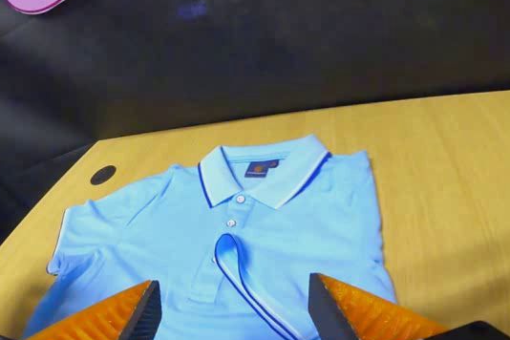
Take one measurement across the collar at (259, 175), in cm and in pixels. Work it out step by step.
Real size ≈ 14.7 cm
Opposite edges: (201, 183), (318, 168)
Size in the image = √((318 - 201)² + (183 - 168)²) = 118 px
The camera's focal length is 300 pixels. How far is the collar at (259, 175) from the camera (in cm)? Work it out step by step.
Depth = focal length × real size / size in the image = 300 × 14.7 / 118 = 37.4 cm
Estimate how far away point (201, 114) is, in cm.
50.6
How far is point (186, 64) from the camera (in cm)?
44.7
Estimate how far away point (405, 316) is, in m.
0.088
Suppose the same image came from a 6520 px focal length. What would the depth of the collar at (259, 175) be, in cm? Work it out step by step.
Depth = focal length × real size / size in the image = 6520 × 14.7 / 118 = 812.2 cm
